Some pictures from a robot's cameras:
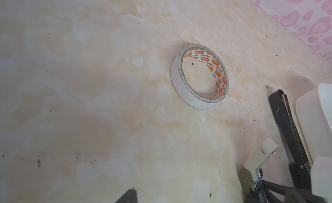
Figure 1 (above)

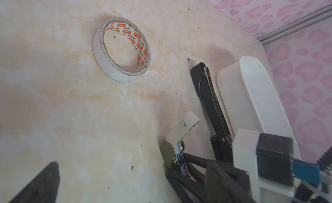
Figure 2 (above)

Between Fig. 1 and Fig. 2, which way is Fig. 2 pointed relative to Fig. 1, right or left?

Right.

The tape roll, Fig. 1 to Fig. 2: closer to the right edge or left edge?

Left edge.

